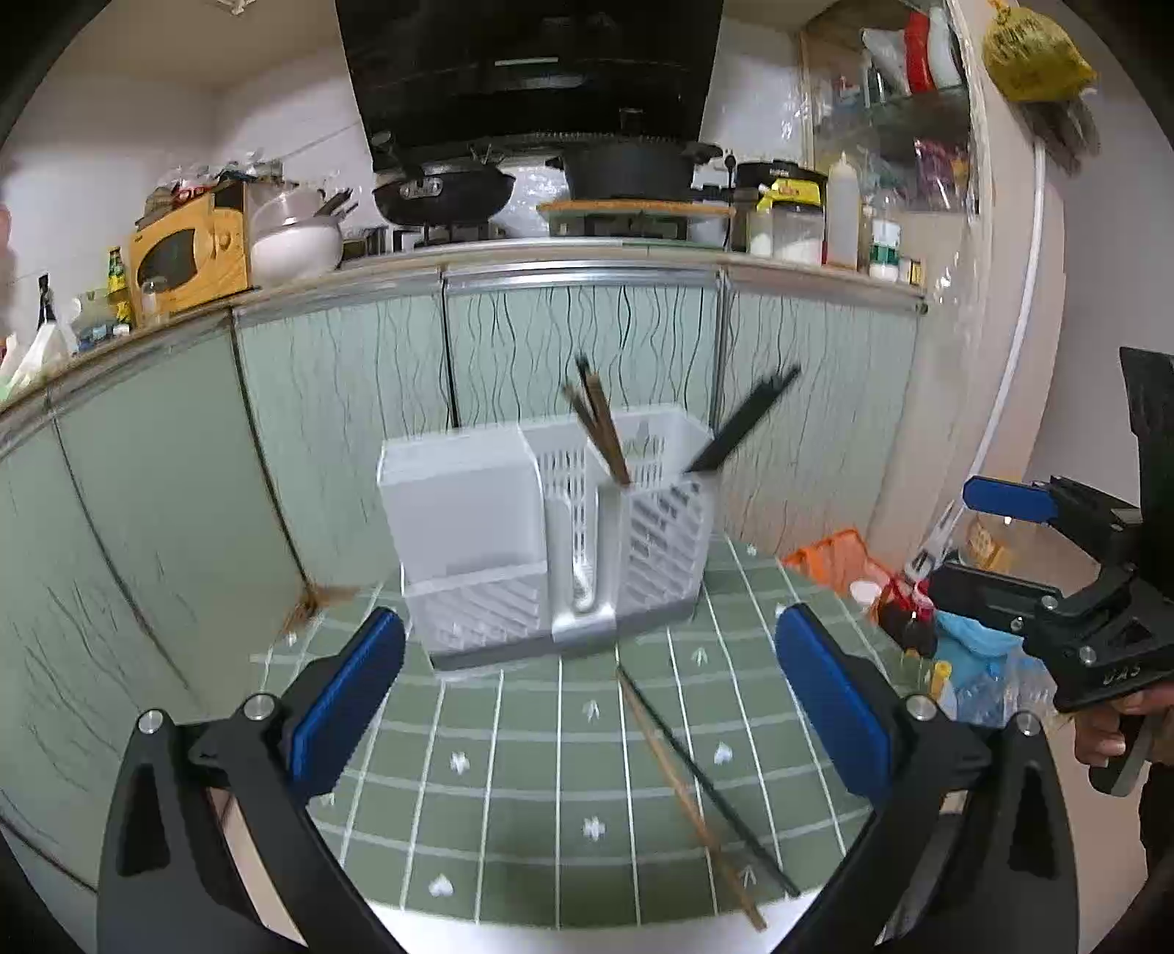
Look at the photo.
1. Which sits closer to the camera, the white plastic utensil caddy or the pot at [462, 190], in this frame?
The white plastic utensil caddy, I think.
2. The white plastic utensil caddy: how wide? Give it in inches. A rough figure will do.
I'd put it at 9 inches.
